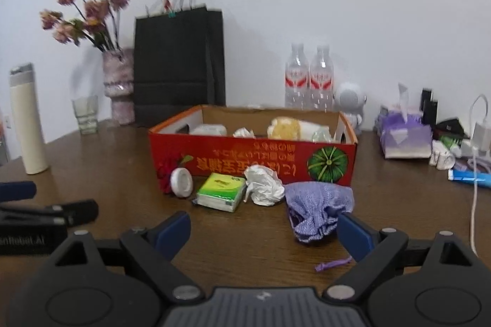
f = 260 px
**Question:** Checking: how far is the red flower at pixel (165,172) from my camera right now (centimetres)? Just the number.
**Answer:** 34.2

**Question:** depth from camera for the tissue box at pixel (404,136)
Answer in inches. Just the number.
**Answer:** 18.0

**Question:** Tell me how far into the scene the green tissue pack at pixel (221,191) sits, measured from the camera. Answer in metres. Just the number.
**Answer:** 0.325

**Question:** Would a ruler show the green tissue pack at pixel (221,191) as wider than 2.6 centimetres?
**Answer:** Yep

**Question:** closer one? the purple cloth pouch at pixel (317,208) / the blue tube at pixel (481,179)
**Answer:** purple cloth pouch

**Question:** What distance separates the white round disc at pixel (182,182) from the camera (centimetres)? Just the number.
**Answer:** 34.5

